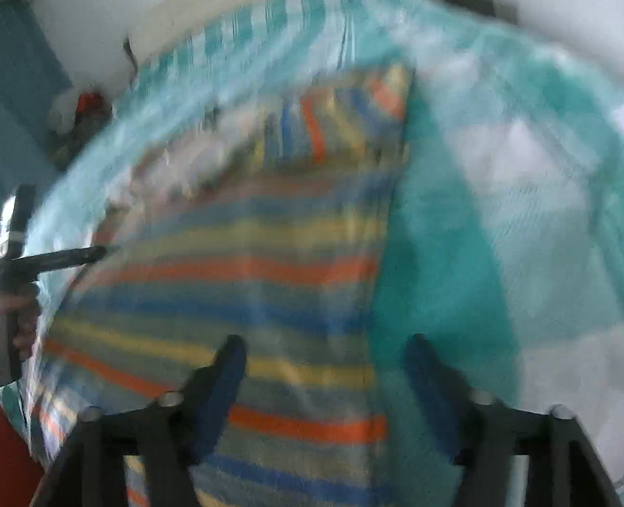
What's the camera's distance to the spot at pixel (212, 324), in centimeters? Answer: 16.0
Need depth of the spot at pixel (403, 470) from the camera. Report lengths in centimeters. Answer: 8.7
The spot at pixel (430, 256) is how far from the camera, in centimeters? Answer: 14.2
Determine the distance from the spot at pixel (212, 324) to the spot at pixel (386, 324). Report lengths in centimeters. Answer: 9.7
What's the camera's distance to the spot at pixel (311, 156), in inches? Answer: 9.2
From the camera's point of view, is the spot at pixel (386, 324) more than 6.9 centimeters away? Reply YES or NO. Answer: YES.
